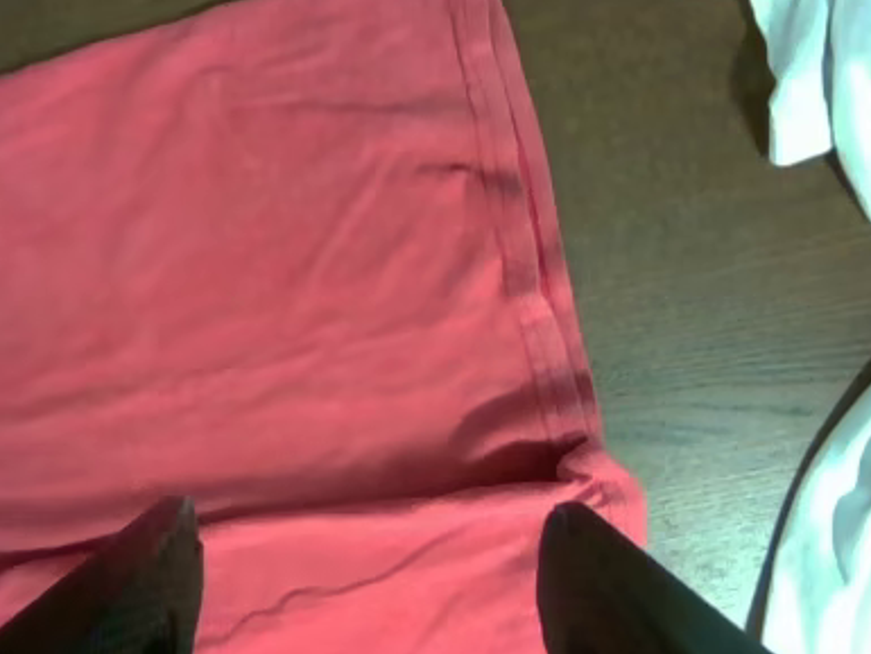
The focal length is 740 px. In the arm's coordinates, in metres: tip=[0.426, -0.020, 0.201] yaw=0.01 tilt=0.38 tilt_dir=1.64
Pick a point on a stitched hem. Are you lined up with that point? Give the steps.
Stitched hem: at (523, 227)
Spot straight below the gripper: (383, 327)
Offset right in the picture: about 0.056 m
Offset up in the picture: about 0.040 m
Picture right, in the arm's axes = (cos(yaw), sin(yaw)) = (cos(0.01), sin(0.01)) = (1.000, 0.010)
Picture up, in the arm's axes = (-sin(yaw), cos(yaw)) = (-0.010, 1.000)
Move = offset right * picture right + offset up * picture up = 0.056 * (1.000, 0.010) + 0.040 * (-0.010, 1.000) = (0.056, 0.041) m
Target = tip + move = (0.426, -0.020) + (0.056, 0.041) = (0.482, 0.021) m
Length of the move = sqrt(0.056^2 + 0.041^2) = 0.069 m
Lined up (within 0.02 m)? 0.069 >= 0.02, so no
